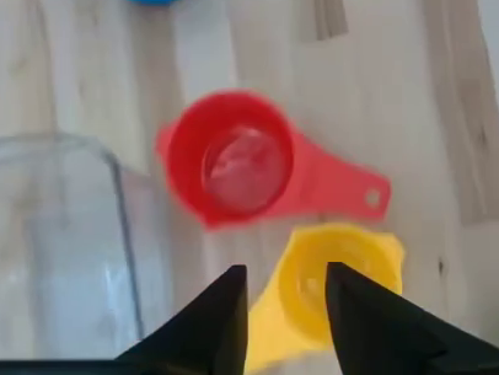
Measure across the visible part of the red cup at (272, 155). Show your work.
Real size ≈ 6.8 cm
Edge pixels: (270, 103), (276, 216)
Size in pixels = √((276 − 270)² + (216 − 103)²) = 113 px
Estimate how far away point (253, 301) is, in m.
0.293
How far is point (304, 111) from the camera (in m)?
0.293
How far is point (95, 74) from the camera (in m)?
0.325
